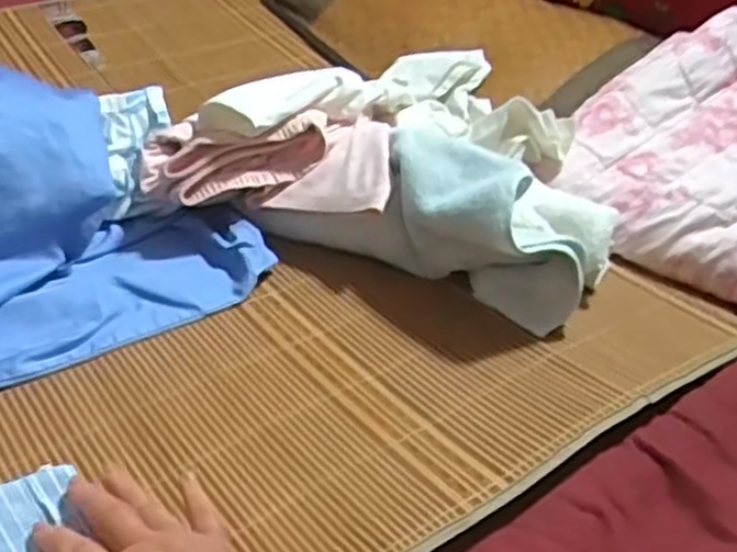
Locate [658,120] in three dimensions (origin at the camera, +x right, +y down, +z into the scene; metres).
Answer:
(0.311, -0.168, 0.923)

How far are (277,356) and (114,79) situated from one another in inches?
22.35

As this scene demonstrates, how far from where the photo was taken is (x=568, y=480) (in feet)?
1.961

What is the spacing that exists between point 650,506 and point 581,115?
0.479m

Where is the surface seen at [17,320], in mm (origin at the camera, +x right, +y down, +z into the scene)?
(-285, 37, 672)

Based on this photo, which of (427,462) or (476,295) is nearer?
(427,462)

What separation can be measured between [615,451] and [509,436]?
7.6cm

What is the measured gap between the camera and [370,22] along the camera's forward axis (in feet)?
3.913

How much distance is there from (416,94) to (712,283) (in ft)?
1.309

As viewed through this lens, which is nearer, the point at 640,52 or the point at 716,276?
the point at 716,276

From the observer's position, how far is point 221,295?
0.750 metres

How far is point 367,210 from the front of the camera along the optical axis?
0.768 metres

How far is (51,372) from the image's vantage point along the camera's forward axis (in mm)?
649

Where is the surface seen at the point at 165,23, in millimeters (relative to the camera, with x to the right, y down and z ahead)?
(-301, -374, 1228)

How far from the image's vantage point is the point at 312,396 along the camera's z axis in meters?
0.659

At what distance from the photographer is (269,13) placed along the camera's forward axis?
1304 mm

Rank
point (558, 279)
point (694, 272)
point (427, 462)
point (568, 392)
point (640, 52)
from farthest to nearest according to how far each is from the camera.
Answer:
point (640, 52), point (694, 272), point (558, 279), point (568, 392), point (427, 462)

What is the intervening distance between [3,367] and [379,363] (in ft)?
0.967

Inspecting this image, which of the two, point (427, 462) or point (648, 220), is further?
point (648, 220)

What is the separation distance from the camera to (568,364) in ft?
2.271

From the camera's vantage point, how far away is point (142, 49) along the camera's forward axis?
1157 mm

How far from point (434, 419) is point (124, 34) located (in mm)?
803

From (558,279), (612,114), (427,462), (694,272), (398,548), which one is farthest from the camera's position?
(612,114)
